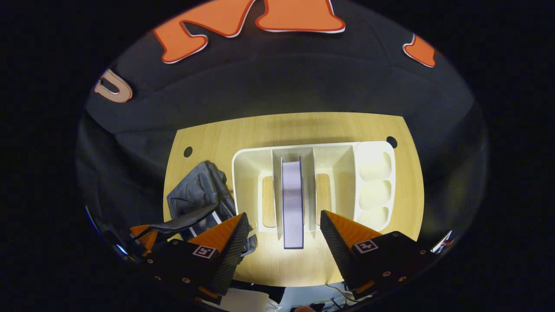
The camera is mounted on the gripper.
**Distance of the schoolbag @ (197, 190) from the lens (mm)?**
415 mm

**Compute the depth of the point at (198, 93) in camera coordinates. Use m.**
0.334 m

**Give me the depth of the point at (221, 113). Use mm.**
491 mm

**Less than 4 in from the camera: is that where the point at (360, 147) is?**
no

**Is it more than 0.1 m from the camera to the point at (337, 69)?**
yes

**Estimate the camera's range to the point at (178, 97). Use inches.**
12.8 in

